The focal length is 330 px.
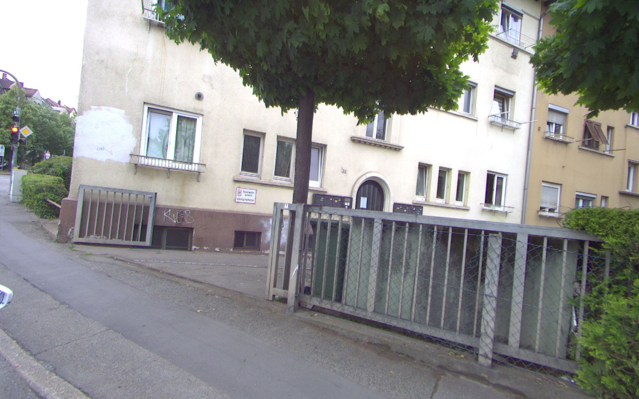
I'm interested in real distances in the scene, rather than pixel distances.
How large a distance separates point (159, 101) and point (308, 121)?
464 cm

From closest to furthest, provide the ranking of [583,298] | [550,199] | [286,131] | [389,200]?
[583,298] → [286,131] → [389,200] → [550,199]

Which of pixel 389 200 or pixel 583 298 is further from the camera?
pixel 389 200

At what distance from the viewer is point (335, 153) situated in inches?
354

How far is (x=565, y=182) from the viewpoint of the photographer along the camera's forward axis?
13260 millimetres

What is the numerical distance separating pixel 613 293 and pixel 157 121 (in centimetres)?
803

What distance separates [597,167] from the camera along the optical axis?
551 inches

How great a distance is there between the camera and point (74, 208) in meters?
6.46

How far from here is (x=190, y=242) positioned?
7621 mm

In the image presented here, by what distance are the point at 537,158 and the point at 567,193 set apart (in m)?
2.20

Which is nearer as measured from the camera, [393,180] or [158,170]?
[158,170]

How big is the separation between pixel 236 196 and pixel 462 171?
7620mm

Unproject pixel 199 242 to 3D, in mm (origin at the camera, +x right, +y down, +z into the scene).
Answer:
(-2772, 745, 7495)

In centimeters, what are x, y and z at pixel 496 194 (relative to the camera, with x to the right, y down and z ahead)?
(635, -48, 1191)

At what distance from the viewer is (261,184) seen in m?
8.12

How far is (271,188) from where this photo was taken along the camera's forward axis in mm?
8277

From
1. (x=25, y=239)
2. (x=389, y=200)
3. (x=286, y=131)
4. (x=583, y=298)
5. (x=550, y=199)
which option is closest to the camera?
(x=583, y=298)

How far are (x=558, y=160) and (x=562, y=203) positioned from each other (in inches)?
66.3

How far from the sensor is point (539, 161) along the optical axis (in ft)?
41.6

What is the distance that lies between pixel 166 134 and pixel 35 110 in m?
62.1

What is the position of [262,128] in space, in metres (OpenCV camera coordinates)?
(-1.46, -1.91, 8.12)

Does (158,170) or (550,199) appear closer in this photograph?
(158,170)

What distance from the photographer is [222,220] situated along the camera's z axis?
7.71 meters
